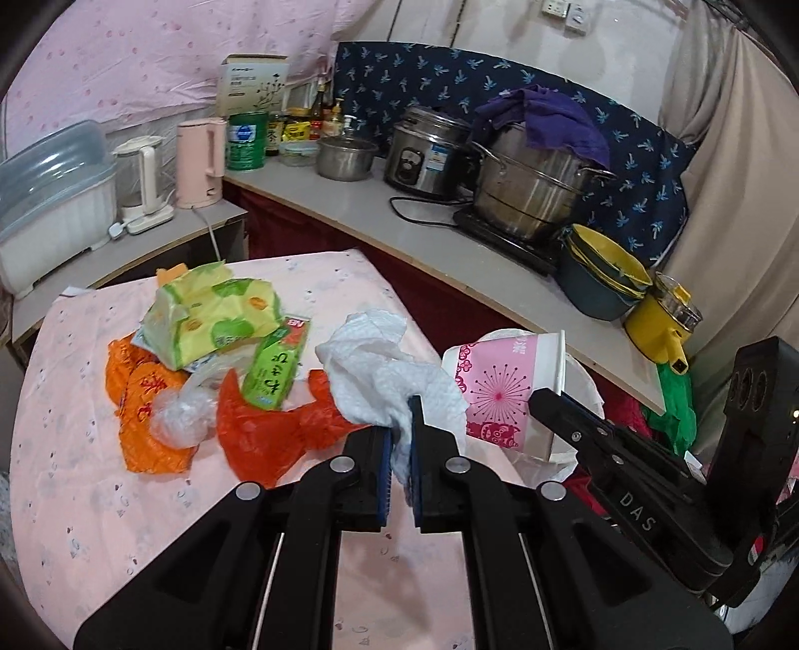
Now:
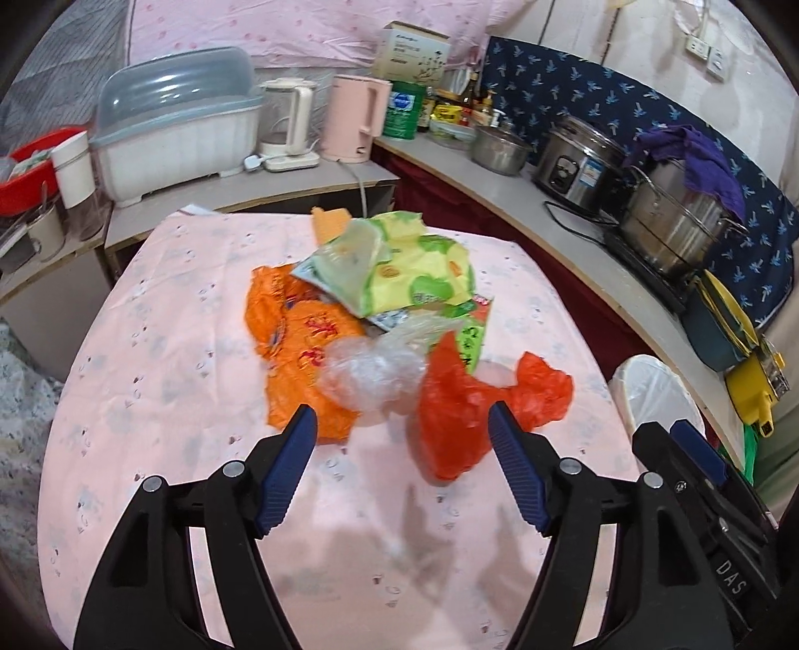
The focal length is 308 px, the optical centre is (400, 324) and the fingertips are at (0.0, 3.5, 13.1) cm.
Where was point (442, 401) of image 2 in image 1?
[227, 431]
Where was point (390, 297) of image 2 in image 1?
[194, 347]
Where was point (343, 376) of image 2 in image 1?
[161, 423]
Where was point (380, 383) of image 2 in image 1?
[186, 424]
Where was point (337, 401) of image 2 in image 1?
[165, 443]
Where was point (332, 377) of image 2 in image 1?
[155, 426]
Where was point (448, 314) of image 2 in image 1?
[262, 345]
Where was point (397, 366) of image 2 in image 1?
[196, 408]
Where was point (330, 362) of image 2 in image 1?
[155, 413]
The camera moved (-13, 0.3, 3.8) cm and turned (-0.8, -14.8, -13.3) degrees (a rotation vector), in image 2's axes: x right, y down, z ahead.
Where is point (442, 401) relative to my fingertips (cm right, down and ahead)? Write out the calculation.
In image 1: (227, 431)
Lens distortion: too large to triangulate
Depth by eye ≈ 21.3 cm
Right of the camera ≈ 3.0 cm
Down from the camera ≈ 5.5 cm
From the fingertips = (right, down, depth) - fingertips = (3.0, 5.5, 21.3) - (0.0, 3.5, 13.1) = (3.0, 2.0, 8.2) cm
Between the fingers? no
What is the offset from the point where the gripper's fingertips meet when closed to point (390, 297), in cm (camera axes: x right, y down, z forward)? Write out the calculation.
In image 1: (194, 347)
Lens distortion: too large to triangulate
Depth by eye ≈ 28.1 cm
Right of the camera = (x - centre x) × depth / focal length = (390 - 400) × 28.1 / 308 = -0.9 cm
Down from the camera = (y - centre y) × depth / focal length = (297 - 324) × 28.1 / 308 = -2.5 cm
From the fingertips = (right, down, depth) - fingertips = (-0.9, -2.5, 28.1) - (0.0, 3.5, 13.1) = (-0.9, -6.0, 15.0) cm
Between the fingers? no
